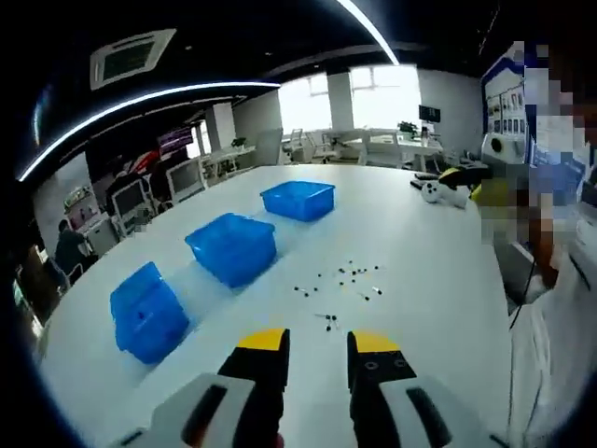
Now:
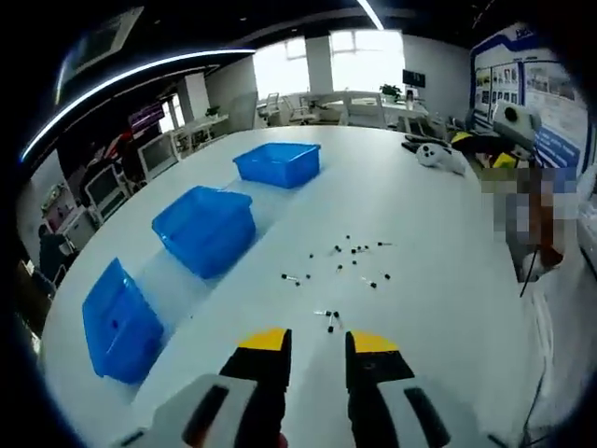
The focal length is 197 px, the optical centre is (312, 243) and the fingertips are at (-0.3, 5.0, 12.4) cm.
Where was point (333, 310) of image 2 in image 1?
[332, 314]
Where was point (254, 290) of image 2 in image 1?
[271, 298]
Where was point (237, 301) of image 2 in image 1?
[256, 306]
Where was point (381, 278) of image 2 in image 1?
[375, 294]
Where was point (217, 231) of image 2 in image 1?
[246, 249]
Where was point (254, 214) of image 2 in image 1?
[276, 240]
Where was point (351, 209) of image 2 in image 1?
[357, 240]
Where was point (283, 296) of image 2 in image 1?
[293, 304]
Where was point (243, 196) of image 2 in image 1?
[268, 224]
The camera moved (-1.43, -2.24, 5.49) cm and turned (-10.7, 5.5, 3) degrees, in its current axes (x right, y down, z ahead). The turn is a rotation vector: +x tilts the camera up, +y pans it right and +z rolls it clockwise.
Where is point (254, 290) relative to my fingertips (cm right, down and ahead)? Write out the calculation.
In image 1: (271, 298)
Lens distortion: small
Corrected for the turn = (271, 298) rotated by (10.7, -5.5, -3) degrees = (255, 263)
Parallax in y = 263 - 290 = -27 px
Pixels from centre = 263 - 243 = 20 px
Depth = (focal length * move down - pixels from centre * move ahead) / parallax = (197 * (-2.24) - 20 * 5.49) / (-27) = (-441.28 - 109.8) / (-27) = -551.08 / (-27) = 20.4 cm
Right of the camera ~ -6.4 cm
Down from the camera ~ 5.2 cm
From the fingertips = (right, down, depth) - fingertips = (-6.4, 5.2, 20.4) - (-0.3, 5.0, 12.4) = (-6.1, 0.2, 8.0) cm
Is that point where the fingertips would close? no
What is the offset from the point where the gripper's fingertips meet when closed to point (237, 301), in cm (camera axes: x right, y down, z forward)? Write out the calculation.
In image 1: (256, 306)
Lens distortion: small
Corrected for the turn = (256, 306) rotated by (10.7, -5.5, -3) degrees = (240, 272)
Parallax in y = 272 - 301 = -29 px
Pixels from centre = 272 - 243 = 29 px
Depth = (focal length * move down - pixels from centre * move ahead) / parallax = (197 * (-2.24) - 29 * 5.49) / (-29) = (-441.28 - 159.21) / (-29) = -600.49 / (-29) = 20.7 cm
Right of the camera ~ -8.6 cm
Down from the camera ~ 6.7 cm
From the fingertips = (right, down, depth) - fingertips = (-8.6, 6.7, 20.7) - (-0.3, 5.0, 12.4) = (-8.3, 1.7, 8.3) cm
Is that point where the fingertips would close? no
